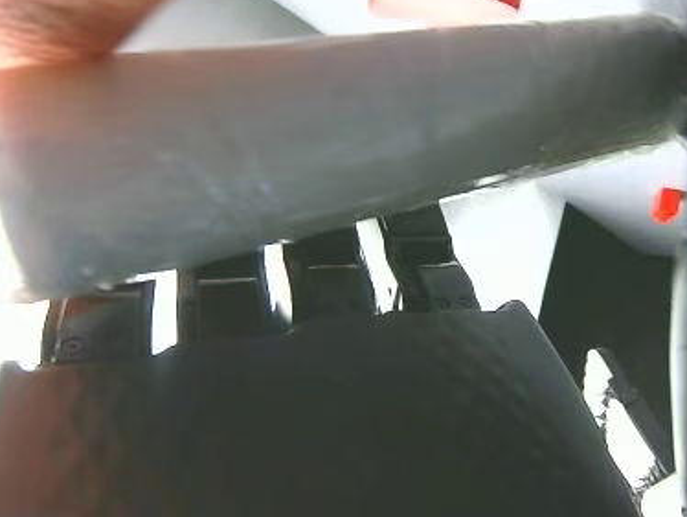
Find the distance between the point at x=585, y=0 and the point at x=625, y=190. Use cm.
28.1
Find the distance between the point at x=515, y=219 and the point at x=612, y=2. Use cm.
29.8
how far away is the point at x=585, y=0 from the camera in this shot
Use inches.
7.9
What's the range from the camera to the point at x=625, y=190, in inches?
17.4
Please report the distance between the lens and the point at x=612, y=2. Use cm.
19.6
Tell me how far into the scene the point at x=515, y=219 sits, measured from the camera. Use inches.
19.1
